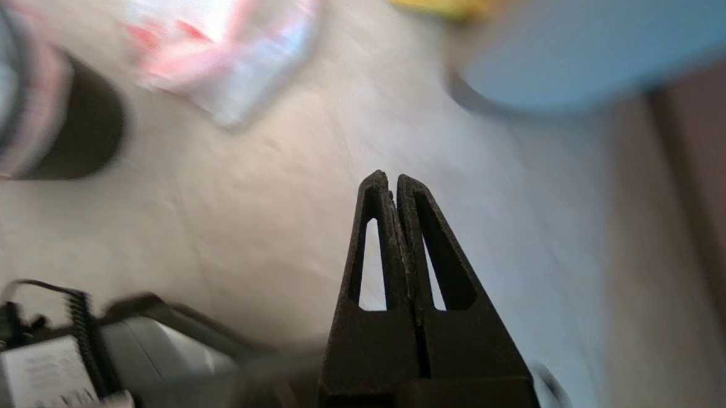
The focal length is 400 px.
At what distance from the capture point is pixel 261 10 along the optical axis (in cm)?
58.1

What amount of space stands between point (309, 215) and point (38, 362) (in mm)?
409

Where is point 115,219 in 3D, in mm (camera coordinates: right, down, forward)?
(-429, 26, 685)

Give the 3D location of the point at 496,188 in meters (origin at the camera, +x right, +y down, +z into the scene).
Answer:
(0.243, -0.029, 0.727)

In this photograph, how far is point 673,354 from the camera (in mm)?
729

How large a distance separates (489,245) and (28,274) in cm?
80.2

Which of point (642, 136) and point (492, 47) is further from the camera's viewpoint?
point (642, 136)

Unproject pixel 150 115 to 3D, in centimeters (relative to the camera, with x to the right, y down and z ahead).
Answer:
(-37.0, -15.5, 68.9)

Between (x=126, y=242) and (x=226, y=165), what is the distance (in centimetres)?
21.5

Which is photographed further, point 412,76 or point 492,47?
point 412,76

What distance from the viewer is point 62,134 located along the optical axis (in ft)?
1.71

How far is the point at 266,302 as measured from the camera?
0.70 m

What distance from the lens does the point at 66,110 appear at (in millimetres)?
507

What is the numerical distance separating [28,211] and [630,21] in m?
0.89

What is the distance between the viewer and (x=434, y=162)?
0.72m

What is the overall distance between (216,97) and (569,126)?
2.069 feet

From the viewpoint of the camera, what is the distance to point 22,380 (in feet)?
1.49

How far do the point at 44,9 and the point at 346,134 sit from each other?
1.834 ft

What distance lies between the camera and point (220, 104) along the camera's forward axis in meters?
0.64

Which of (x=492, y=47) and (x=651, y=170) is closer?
(x=492, y=47)

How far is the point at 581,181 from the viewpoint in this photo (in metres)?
0.74
